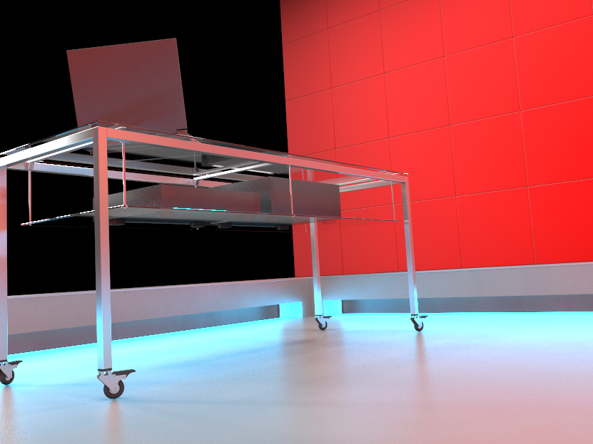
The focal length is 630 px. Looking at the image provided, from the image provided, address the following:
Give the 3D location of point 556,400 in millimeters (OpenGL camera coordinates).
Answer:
(513, -352, -1249)

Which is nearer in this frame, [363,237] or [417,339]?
[417,339]

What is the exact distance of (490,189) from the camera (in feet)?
13.8

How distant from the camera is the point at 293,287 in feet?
13.1

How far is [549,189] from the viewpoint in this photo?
3.95m

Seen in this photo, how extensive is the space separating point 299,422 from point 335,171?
4.28ft

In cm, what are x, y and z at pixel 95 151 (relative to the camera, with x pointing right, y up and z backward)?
(-51, 18, -160)

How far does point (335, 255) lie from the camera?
5.01m

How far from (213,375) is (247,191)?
0.78m

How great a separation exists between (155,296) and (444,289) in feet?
5.14

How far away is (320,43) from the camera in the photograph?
5.15m

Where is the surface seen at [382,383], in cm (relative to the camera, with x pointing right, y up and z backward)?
(21, -39, -155)

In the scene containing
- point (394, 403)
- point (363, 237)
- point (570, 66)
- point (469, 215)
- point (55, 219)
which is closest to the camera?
point (394, 403)

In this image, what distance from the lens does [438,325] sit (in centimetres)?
297

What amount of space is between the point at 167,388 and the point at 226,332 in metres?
1.61

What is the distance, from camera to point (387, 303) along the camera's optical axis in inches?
157

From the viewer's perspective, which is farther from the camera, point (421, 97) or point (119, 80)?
point (421, 97)

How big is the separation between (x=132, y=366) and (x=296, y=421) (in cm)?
110

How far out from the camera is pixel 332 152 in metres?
5.05

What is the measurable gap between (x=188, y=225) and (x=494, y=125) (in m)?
2.63

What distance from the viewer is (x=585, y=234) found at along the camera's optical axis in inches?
150

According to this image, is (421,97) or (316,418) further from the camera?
(421,97)

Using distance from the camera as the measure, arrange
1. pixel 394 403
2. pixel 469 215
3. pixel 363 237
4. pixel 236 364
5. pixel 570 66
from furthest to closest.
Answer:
pixel 363 237 > pixel 469 215 > pixel 570 66 > pixel 236 364 > pixel 394 403
